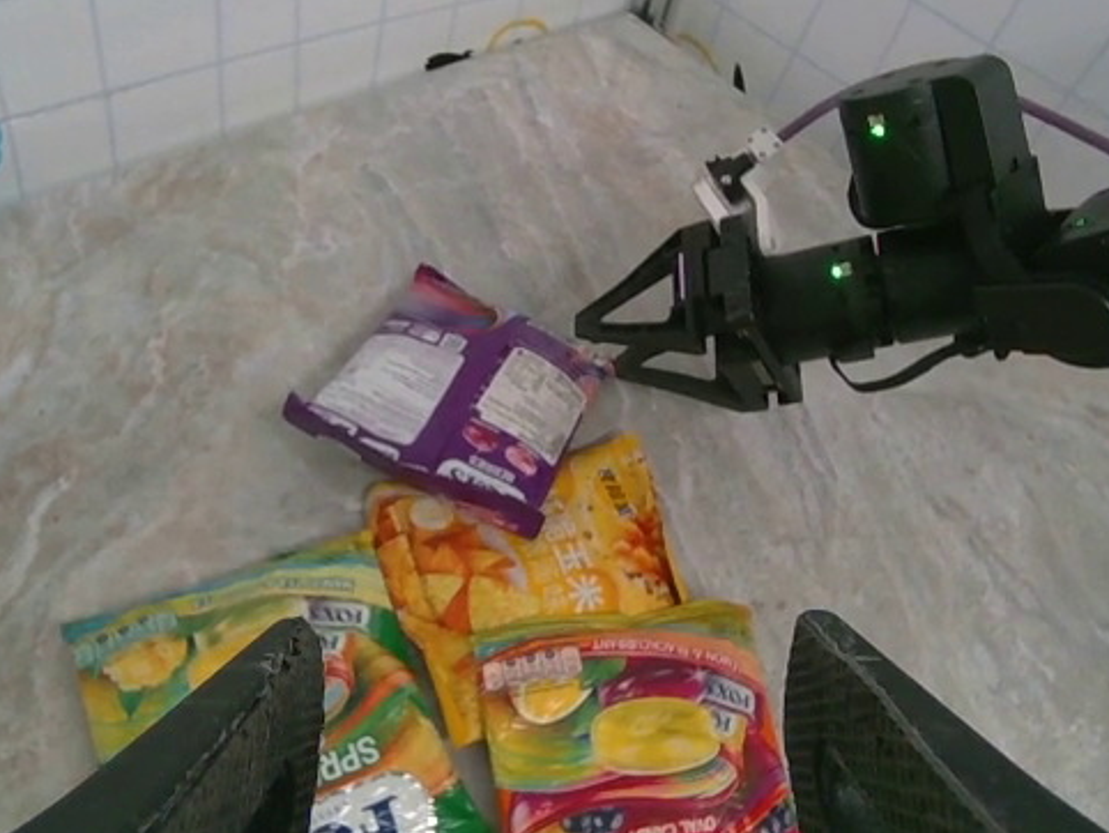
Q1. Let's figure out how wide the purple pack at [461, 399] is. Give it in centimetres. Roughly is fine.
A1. ~12 centimetres

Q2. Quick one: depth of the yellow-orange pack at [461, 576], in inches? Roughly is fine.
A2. ~16 inches

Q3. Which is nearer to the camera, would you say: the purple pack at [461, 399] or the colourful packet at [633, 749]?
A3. the colourful packet

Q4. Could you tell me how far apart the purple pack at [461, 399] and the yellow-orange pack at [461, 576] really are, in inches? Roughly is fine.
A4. ~4 inches

